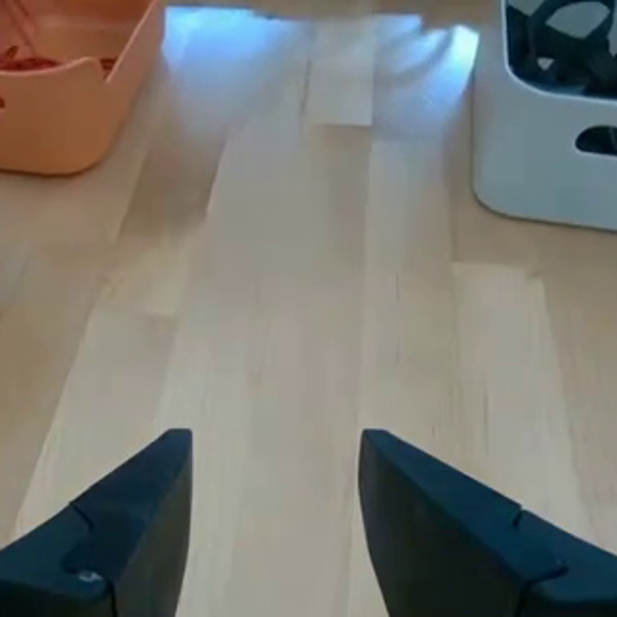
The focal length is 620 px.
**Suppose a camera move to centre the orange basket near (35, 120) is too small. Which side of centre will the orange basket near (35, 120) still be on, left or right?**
left

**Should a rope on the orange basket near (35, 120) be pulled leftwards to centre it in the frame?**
no

